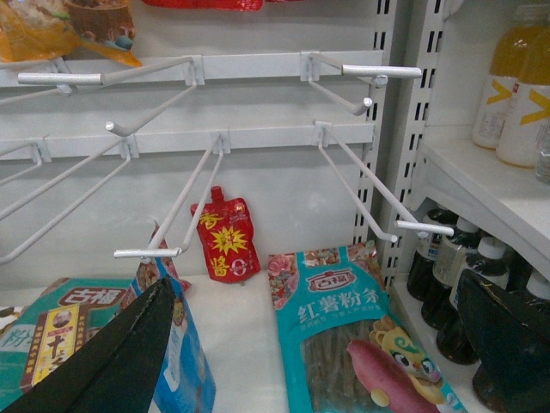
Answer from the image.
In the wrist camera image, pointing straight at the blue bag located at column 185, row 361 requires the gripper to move down.
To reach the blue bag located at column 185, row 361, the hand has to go left.
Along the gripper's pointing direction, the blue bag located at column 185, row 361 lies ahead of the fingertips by 16.5 cm.
